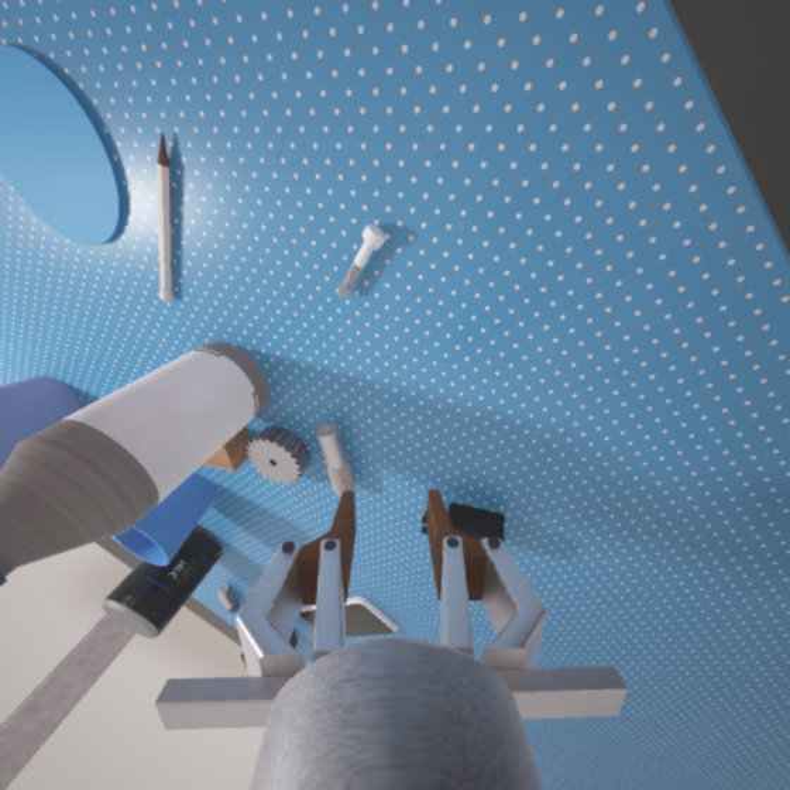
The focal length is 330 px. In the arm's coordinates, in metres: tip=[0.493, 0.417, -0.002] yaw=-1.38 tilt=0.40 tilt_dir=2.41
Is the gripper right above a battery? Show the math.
Battery: at (335, 457)
Spot straight below the gripper: (429, 408)
Error right in the image ≈ -0.070 m
Error up in the image ≈ -0.051 m
Image right, in the arm's axes = (cos(yaw), sin(yaw)) = (cos(-1.38), sin(-1.38)) = (0.190, -0.982)
Image up, in the arm's axes = (-sin(yaw), cos(yaw)) = (0.982, 0.190)
Move = error right × image right + error up × image up = -0.070 × (0.190, -0.982) + (-0.051) × (0.982, 0.190) = (-0.063, 0.059) m
Target = tip + move = (0.493, 0.417) + (-0.063, 0.059) = (0.430, 0.476) m
Length of the move = √((-0.063)² + 0.059²) = 0.086 m
Lined up (within 0.02 m)? 0.086 ≥ 0.02, so no
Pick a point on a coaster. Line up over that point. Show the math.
Coaster: at (57, 151)
Spot straight below the gripper: (429, 408)
Error right in the image ≈ -0.242 m
Error up in the image ≈ 0.149 m
Image right, in the arm's axes = (cos(yaw), sin(yaw)) = (cos(-1.38), sin(-1.38)) = (0.190, -0.982)
Image up, in the arm's axes = (-sin(yaw), cos(yaw)) = (0.982, 0.190)
Move = error right × image right + error up × image up = -0.242 × (0.190, -0.982) + 0.149 × (0.982, 0.190) = (0.100, 0.266) m
Target = tip + move = (0.493, 0.417) + (0.100, 0.266) = (0.593, 0.683) m
Length of the move = √(0.100² + 0.266²) = 0.284 m
Lined up before moving (within 0.02 m)? 0.284 ≥ 0.02, so no
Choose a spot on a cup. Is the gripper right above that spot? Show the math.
Cup: at (169, 521)
Spot straight below the gripper: (429, 408)
Error right in the image ≈ -0.240 m
Error up in the image ≈ -0.147 m
Image right, in the arm's axes = (cos(yaw), sin(yaw)) = (cos(-1.38), sin(-1.38)) = (0.190, -0.982)
Image up, in the arm's axes = (-sin(yaw), cos(yaw)) = (0.982, 0.190)
Move = error right × image right + error up × image up = -0.240 × (0.190, -0.982) + (-0.147) × (0.982, 0.190) = (-0.190, 0.208) m
Target = tip + move = (0.493, 0.417) + (-0.190, 0.208) = (0.303, 0.625) m
Length of the move = √((-0.190)² + 0.208²) = 0.282 m
Lined up (within 0.02 m)? 0.282 ≥ 0.02, so no
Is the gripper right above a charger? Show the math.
Charger: at (473, 522)
Spot straight below the gripper: (429, 408)
Error right in the image ≈ 0.041 m
Error up in the image ≈ -0.086 m
Image right, in the arm's axes = (cos(yaw), sin(yaw)) = (cos(-1.38), sin(-1.38)) = (0.190, -0.982)
Image up, in the arm's axes = (-sin(yaw), cos(yaw)) = (0.982, 0.190)
Move = error right × image right + error up × image up = 0.041 × (0.190, -0.982) + (-0.086) × (0.982, 0.190) = (-0.077, -0.057) m
Target = tip + move = (0.493, 0.417) + (-0.077, -0.057) = (0.416, 0.360) m
Length of the move = √((-0.077)² + (-0.057)²) = 0.096 m
Lined up (within 0.02 m)? 0.096 ≥ 0.02, so no
